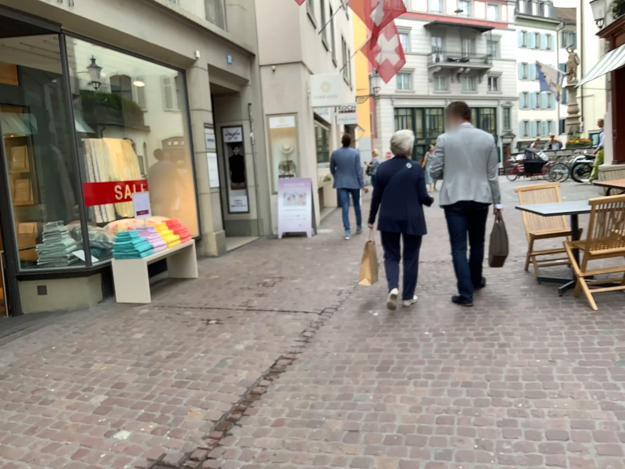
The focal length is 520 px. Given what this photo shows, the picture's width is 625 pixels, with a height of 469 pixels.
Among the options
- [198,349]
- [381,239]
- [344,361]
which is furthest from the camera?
[381,239]

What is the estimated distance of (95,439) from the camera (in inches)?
116

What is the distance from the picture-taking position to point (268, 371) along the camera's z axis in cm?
368

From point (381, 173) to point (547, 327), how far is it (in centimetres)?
185

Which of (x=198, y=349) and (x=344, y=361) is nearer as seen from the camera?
(x=344, y=361)

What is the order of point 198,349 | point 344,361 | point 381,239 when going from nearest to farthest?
point 344,361 < point 198,349 < point 381,239

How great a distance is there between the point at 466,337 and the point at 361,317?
102 centimetres

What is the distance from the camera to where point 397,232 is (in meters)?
4.70

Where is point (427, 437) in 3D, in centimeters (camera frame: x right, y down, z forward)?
(60, 101, 262)

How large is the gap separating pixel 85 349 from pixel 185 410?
153 cm

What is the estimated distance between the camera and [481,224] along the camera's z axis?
4785 mm

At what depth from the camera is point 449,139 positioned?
462 cm

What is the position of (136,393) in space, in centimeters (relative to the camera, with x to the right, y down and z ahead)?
(-114, 106, 349)

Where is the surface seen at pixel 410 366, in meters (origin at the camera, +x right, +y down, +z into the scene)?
(0.68, 0.87, 3.48)

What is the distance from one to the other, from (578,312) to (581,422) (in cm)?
179

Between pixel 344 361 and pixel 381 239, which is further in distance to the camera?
pixel 381 239

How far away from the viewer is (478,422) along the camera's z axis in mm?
2686

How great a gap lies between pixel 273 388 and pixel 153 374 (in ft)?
3.16

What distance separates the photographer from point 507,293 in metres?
4.89

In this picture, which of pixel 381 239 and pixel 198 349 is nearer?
pixel 198 349

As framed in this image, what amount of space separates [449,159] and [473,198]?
0.41 metres

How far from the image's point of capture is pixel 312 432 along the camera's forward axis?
281 centimetres

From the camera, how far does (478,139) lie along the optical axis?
460 centimetres
